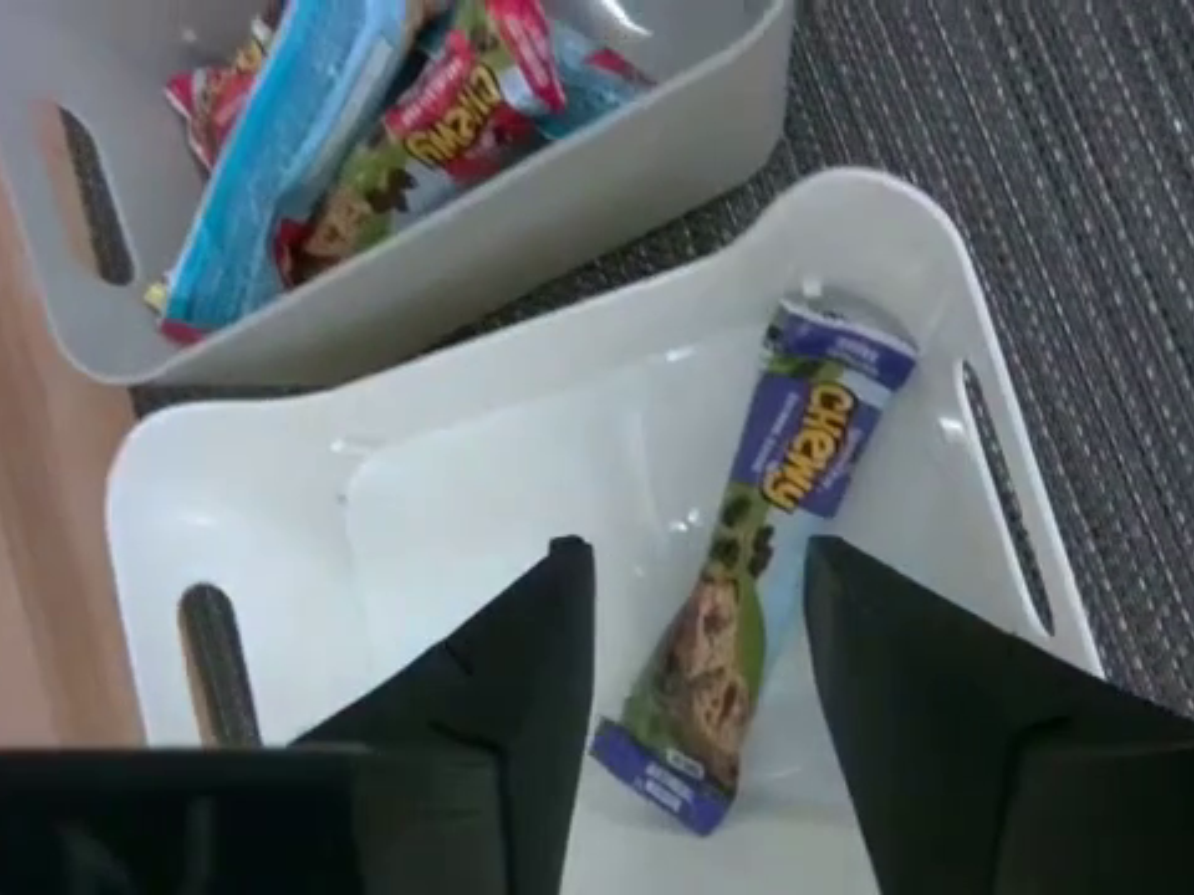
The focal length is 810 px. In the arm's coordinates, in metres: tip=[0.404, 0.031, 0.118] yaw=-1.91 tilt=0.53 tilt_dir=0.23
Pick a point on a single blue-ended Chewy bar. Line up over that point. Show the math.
Single blue-ended Chewy bar: at (774, 498)
Spot straight below the gripper: (811, 543)
Offset right in the picture ≈ -0.006 m
Offset up in the picture ≈ 0.013 m
Picture right, in the arm's axes = (cos(yaw), sin(yaw)) = (cos(-1.91), sin(-1.91)) = (-0.333, -0.943)
Picture up, in the arm's axes = (-sin(yaw), cos(yaw)) = (0.943, -0.333)
Move = offset right × picture right + offset up × picture up = -0.006 × (-0.333, -0.943) + 0.013 × (0.943, -0.333) = (0.014, 0.001) m
Target = tip + move = (0.404, 0.031) + (0.014, 0.001) = (0.418, 0.032) m
Distance to move = √(0.014² + 0.001²) = 0.014 m
Already lined up (within 0.02 m)? 0.014 < 0.02, so yes
